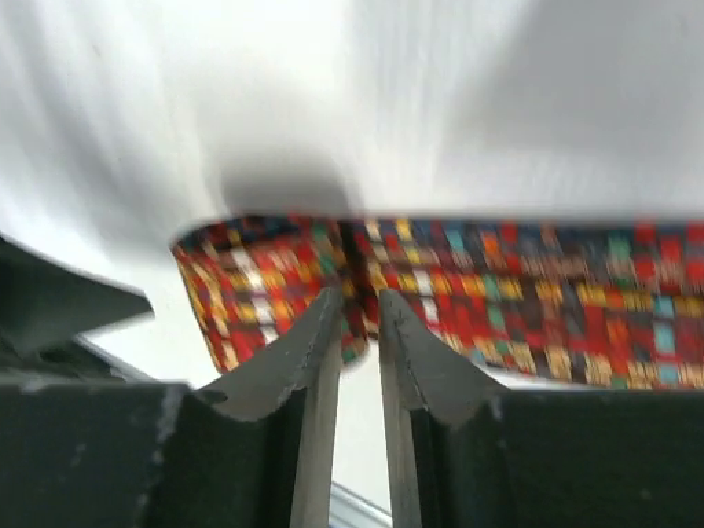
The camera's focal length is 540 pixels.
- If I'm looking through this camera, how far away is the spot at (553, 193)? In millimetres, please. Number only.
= 177
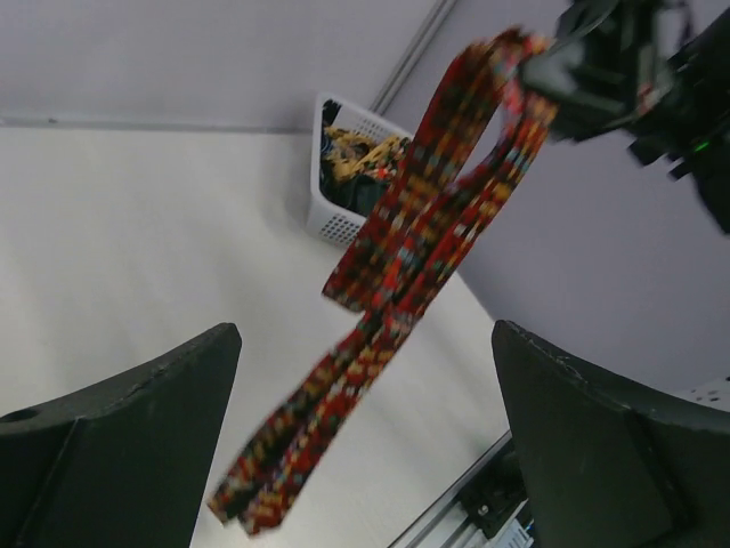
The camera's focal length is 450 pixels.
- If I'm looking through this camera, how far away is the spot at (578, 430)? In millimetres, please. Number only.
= 89
